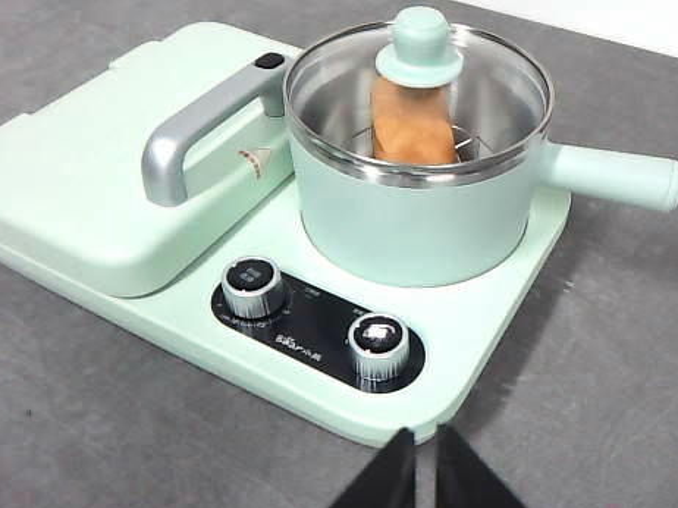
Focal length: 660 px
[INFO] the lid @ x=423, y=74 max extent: 156 millimeters
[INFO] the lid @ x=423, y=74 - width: 101 millimeters
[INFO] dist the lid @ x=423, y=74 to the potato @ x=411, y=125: 30 millimeters
